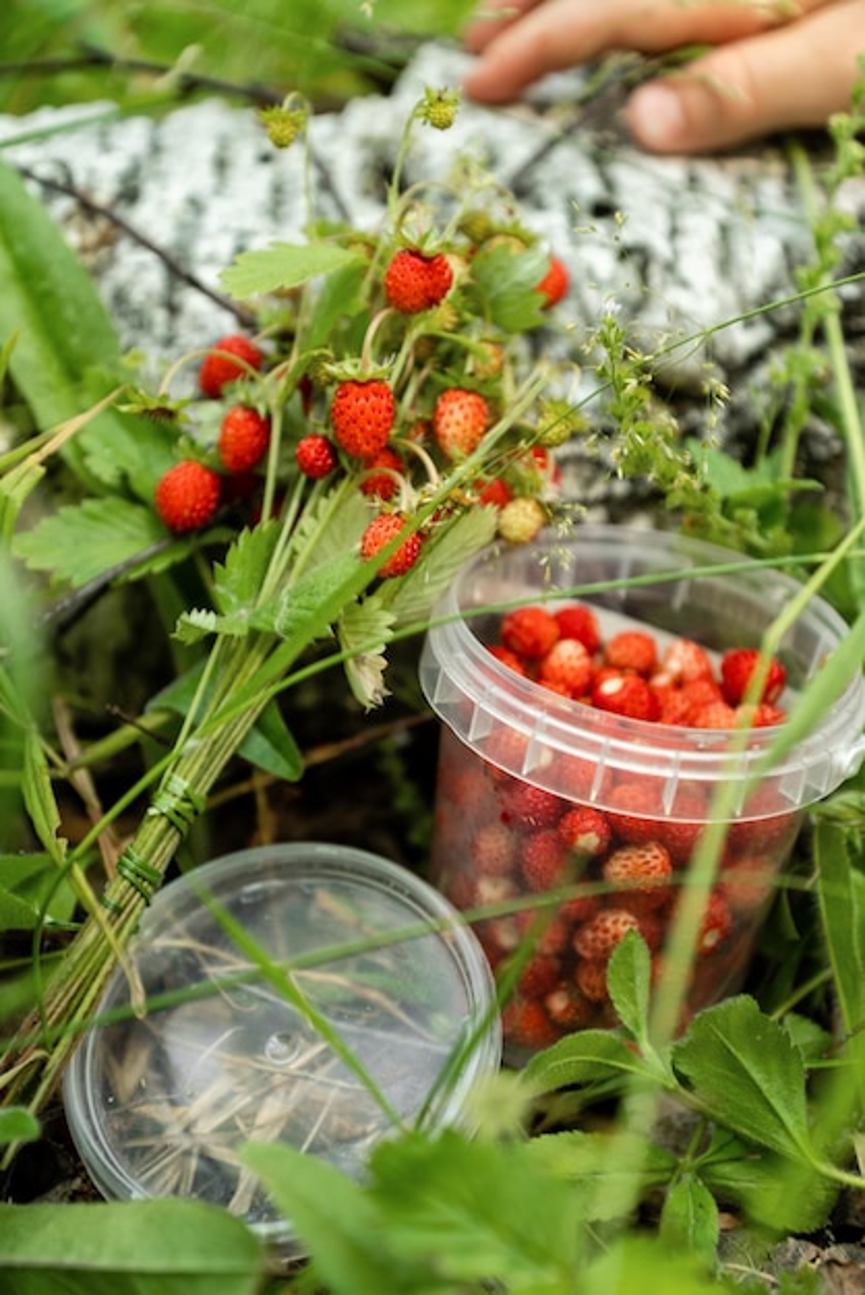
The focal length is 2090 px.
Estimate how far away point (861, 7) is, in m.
0.57
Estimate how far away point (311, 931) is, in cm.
48.5
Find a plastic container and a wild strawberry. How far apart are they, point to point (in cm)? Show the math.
Plastic container: at (272, 1043), depth ≈ 45.7 cm
Wild strawberry: at (363, 416), depth ≈ 43.6 cm
Offset across the image ≈ 13.7 cm
Depth offset = 45.7 - 43.6 = 2.1 cm
Straight-line distance = sqrt(offset across the image^2 + depth offset^2) = sqrt(13.7^2 + 2.1^2) = 13.9 cm
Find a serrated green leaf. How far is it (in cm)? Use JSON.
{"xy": [748, 1074], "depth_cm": 40.9}
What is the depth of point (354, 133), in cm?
58.2
